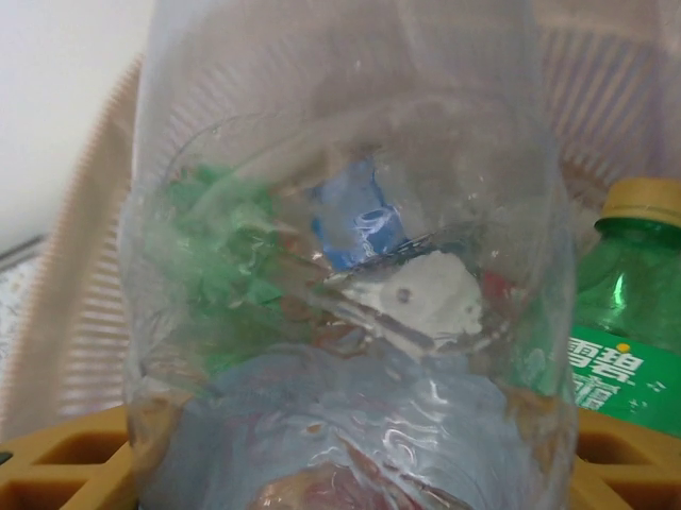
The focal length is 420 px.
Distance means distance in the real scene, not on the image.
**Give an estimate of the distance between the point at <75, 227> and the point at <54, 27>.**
264 mm

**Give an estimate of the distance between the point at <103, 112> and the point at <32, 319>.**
100 mm

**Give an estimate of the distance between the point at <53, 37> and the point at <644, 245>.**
455 mm

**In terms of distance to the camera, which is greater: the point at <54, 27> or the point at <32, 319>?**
the point at <54, 27>

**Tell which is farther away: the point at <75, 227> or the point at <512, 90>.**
the point at <75, 227>

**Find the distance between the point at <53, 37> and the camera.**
360 mm

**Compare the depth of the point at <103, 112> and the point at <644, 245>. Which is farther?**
the point at <103, 112>

